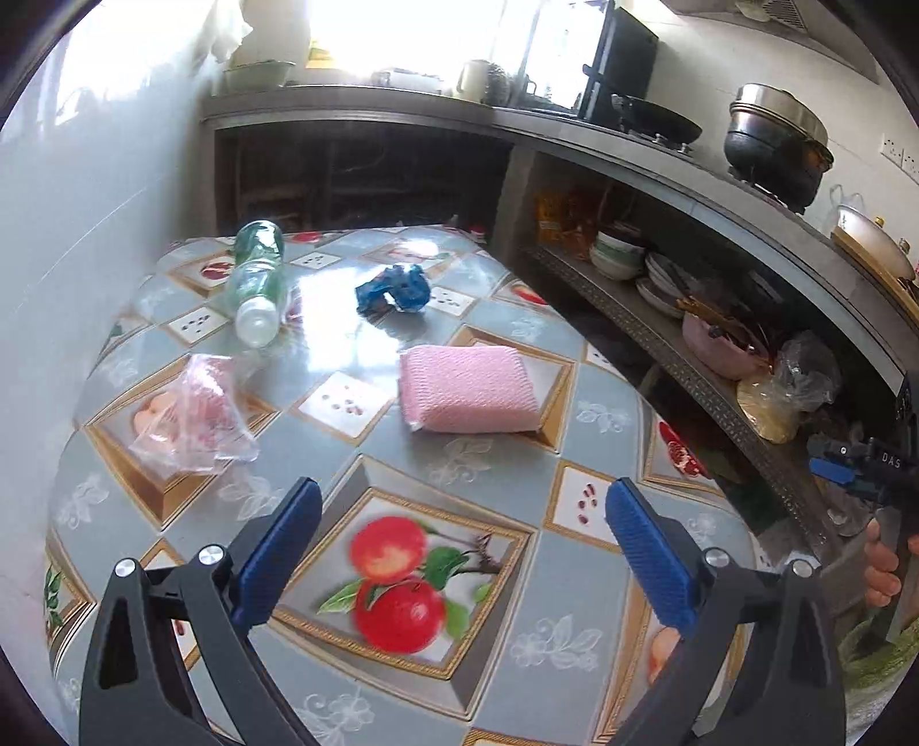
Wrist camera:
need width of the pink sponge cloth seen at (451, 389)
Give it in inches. 4.2
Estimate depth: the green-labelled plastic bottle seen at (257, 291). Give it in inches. 10.9
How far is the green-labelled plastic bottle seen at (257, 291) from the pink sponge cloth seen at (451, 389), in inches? 7.9
